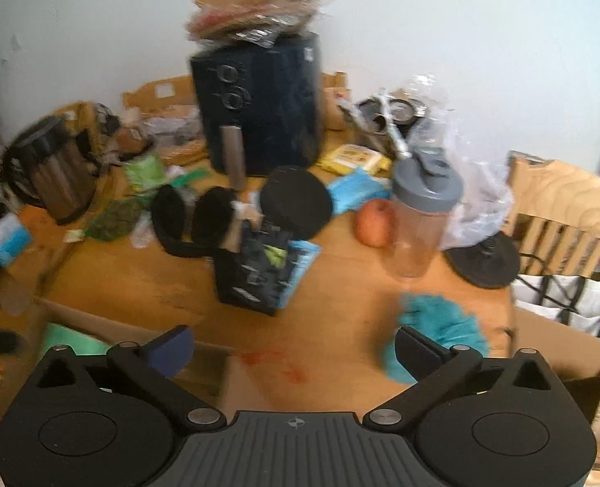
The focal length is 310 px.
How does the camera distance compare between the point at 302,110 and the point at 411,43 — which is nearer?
the point at 302,110

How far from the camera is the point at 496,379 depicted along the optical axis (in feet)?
0.258

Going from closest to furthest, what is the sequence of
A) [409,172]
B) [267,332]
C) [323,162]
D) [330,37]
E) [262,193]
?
[409,172] < [267,332] < [262,193] < [323,162] < [330,37]

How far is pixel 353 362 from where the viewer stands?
1.180 ft

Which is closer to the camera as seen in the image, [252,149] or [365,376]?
[365,376]

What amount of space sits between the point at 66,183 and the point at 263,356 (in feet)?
1.986

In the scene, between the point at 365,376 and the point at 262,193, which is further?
the point at 262,193

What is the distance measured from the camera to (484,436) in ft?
0.156

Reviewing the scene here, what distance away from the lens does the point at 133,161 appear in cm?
57.1

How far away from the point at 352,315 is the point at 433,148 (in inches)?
9.40

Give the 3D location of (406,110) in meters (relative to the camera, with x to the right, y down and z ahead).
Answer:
(0.207, -0.260, 0.540)

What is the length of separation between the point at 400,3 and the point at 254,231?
2.212 ft

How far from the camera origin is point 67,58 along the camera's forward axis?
0.829 m

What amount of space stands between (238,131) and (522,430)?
0.539 meters

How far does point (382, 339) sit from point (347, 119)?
43.7cm

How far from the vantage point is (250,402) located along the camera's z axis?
23.0 cm

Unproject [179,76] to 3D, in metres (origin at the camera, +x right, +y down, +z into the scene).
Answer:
(-0.393, -0.555, 0.861)

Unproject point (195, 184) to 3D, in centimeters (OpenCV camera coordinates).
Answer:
(-22.8, -13.0, 64.0)

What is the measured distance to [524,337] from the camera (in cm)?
40.5

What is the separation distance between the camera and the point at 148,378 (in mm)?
72

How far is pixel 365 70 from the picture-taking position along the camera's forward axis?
2.383ft

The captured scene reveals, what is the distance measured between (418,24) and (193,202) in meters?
0.700

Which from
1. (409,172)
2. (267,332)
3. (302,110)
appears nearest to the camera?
(409,172)
